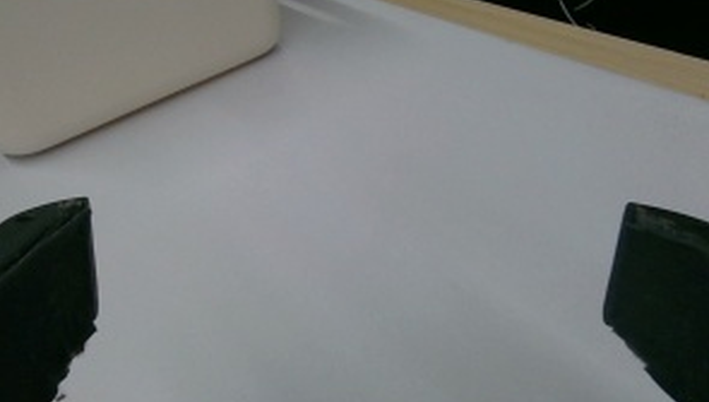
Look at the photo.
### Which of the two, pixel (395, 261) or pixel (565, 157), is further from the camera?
pixel (565, 157)

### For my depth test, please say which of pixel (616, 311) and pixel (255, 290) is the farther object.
pixel (255, 290)

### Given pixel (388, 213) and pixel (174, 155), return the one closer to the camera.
pixel (388, 213)

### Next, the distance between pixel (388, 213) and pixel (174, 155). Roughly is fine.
15 cm

